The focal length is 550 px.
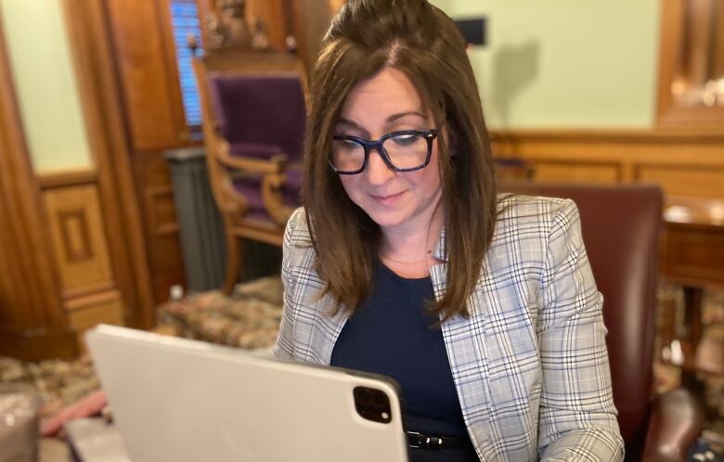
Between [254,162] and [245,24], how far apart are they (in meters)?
0.80

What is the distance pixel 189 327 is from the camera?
2.37 metres

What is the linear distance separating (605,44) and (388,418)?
346cm

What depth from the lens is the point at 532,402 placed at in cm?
76

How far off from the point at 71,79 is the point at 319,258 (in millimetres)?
2127

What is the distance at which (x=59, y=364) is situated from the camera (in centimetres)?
247

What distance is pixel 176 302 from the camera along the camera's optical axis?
2.60 meters

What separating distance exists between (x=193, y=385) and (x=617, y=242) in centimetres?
74

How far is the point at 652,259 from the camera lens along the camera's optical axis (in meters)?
0.90

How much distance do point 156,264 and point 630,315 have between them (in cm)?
258

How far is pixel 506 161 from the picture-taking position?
11.0 ft

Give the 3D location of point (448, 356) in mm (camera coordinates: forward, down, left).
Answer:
(777, 179, -123)

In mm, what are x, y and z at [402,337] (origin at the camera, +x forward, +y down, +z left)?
(811, 157, -60)

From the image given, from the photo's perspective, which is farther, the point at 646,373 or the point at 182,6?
the point at 182,6

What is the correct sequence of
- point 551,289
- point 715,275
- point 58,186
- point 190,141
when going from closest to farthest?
point 551,289
point 715,275
point 58,186
point 190,141

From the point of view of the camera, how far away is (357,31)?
73 centimetres

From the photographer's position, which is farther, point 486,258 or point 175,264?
point 175,264

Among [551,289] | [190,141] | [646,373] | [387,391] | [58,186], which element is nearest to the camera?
[387,391]

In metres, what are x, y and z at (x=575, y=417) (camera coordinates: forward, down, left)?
(0.73, 0.25, -0.29)

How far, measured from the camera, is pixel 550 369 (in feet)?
2.49

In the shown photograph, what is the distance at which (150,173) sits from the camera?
286 centimetres

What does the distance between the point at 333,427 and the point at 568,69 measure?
139 inches

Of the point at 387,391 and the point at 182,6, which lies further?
the point at 182,6
